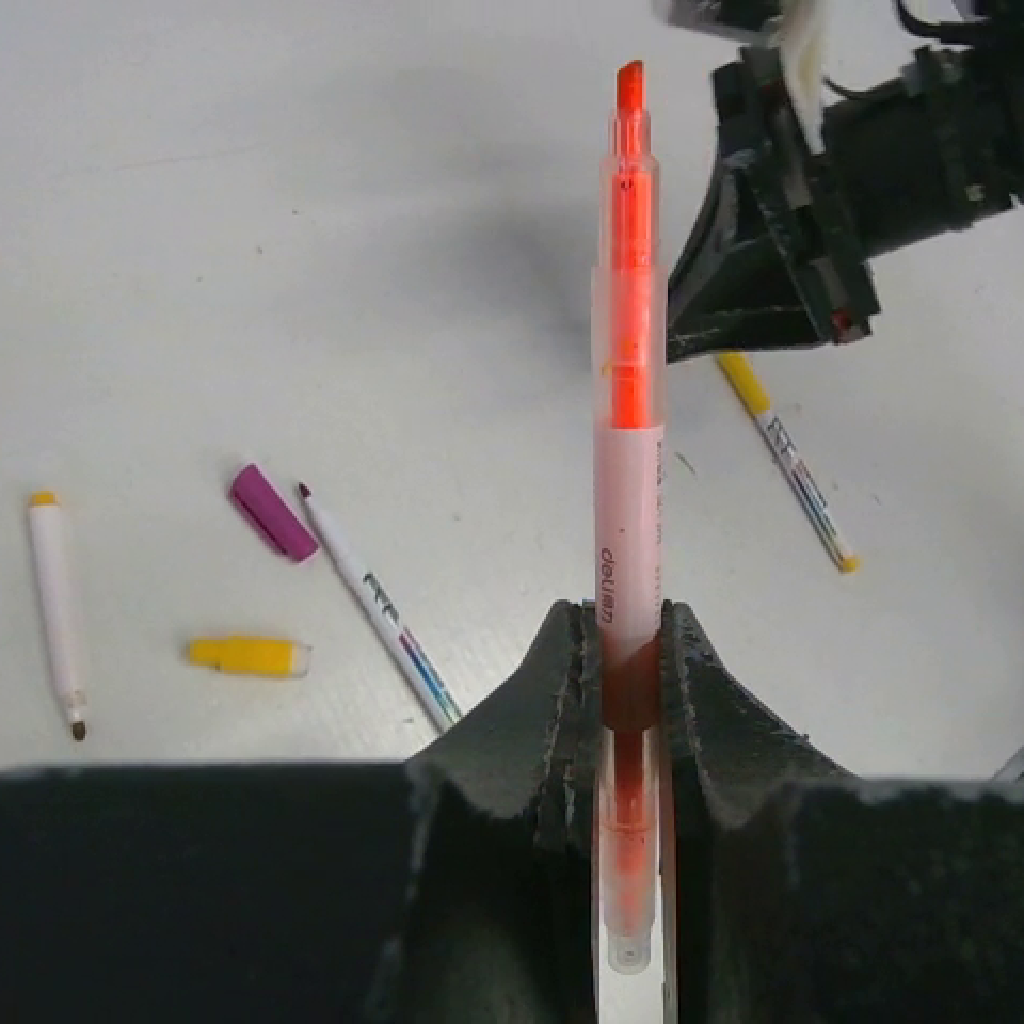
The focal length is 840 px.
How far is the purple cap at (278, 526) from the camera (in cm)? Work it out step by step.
Physical size ≈ 4.1 cm
Opposite edges: (237, 475), (304, 559)
Size in the image = √((304 - 237)² + (559 - 475)²) = 107 px
Distance = focal length × physical size / size in the image = 840 × 4.1 / 107 = 32.2 cm
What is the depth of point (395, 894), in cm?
3.5
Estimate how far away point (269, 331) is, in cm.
35.4
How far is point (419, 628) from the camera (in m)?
0.35
